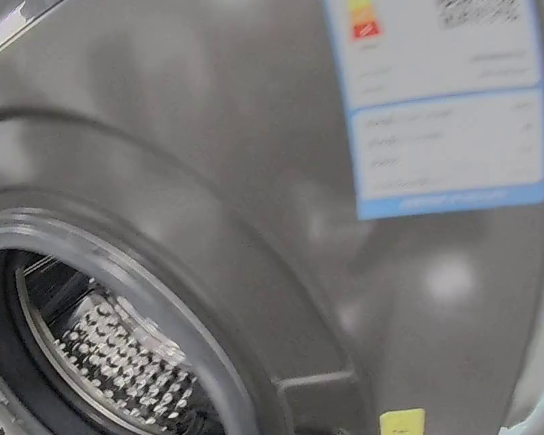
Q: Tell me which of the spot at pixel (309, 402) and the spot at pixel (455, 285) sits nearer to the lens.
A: Should be the spot at pixel (455, 285).
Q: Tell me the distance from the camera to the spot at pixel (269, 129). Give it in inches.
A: 5.0 inches from the camera.
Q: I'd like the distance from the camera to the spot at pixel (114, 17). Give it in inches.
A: The camera is 4.8 inches from the spot at pixel (114, 17).
